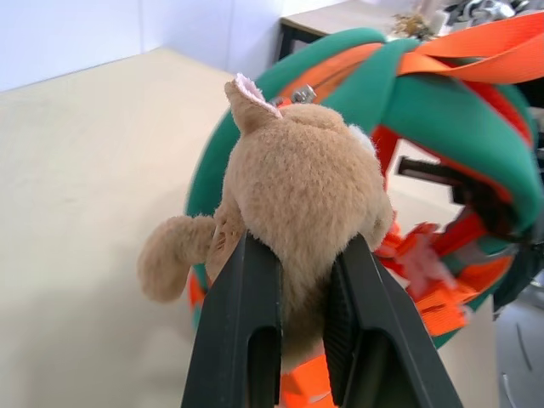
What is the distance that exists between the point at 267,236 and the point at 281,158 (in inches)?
0.73

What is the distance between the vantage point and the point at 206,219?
11.4cm

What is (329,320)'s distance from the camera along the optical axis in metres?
0.072

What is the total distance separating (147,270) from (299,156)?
0.072m

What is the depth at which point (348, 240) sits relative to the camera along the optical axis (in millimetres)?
73

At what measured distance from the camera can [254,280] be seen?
0.206ft

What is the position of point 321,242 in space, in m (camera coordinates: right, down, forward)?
(0.010, 0.008, 0.069)

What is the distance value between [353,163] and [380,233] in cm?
2.1

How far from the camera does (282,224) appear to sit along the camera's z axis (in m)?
0.070

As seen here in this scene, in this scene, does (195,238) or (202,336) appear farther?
(195,238)

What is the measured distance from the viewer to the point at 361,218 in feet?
0.246

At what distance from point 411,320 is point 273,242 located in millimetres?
31

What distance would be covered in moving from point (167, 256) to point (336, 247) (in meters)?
0.067

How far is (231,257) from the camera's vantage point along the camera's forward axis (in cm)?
6.9

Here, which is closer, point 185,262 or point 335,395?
point 335,395

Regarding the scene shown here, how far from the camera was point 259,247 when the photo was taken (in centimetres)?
6.9

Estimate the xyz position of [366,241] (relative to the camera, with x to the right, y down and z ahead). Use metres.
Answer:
(0.023, 0.009, 0.082)

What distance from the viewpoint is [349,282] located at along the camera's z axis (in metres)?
0.064

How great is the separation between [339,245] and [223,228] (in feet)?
0.137

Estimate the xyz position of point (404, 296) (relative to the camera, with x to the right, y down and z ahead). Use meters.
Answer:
(0.026, 0.018, 0.066)

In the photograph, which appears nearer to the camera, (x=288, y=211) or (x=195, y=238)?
(x=288, y=211)
